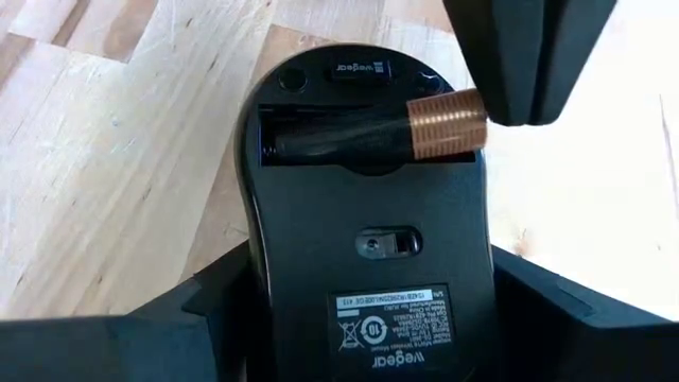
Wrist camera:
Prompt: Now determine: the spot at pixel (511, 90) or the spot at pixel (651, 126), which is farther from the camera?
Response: spot at pixel (651, 126)

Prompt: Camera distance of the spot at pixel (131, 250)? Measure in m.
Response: 0.097

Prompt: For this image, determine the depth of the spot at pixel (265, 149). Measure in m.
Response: 0.078

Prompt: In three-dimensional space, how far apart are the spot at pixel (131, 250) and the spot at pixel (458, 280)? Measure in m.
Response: 0.087

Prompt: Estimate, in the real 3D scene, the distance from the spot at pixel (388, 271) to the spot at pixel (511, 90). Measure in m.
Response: 0.041

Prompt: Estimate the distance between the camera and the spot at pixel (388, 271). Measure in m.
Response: 0.070

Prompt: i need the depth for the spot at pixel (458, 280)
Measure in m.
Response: 0.071

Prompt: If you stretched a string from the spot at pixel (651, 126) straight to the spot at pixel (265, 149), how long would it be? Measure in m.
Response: 0.151

